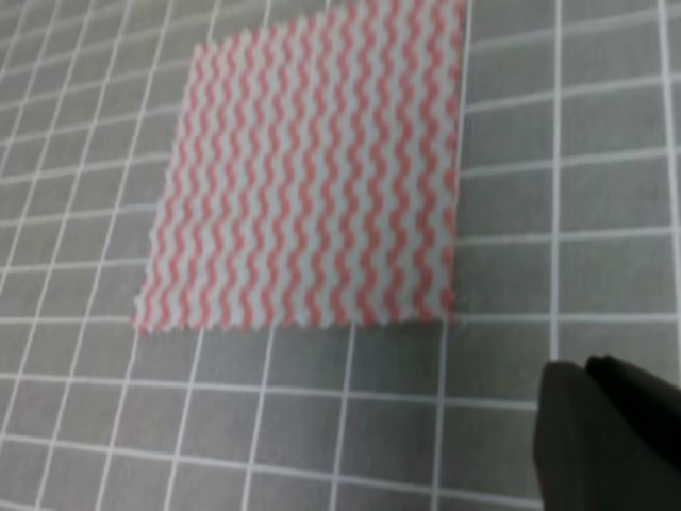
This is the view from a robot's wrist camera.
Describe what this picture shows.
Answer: A red and white cloth with wavy stripes lies on a grey surface with a white grid pattern, with part of a dark gripper at the lower right.
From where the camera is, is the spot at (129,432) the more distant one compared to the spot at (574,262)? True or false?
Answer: True.
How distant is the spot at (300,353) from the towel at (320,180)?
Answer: Close to 9.9 cm.
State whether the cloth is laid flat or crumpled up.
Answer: Laid flat.
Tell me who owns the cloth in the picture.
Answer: Can't tell from the photo.
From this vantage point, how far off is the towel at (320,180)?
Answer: The towel at (320,180) sits about 36.2 cm away.
